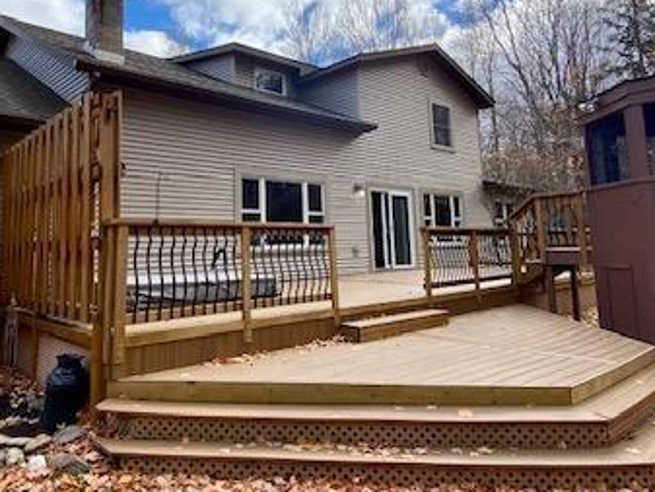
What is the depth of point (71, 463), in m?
4.205
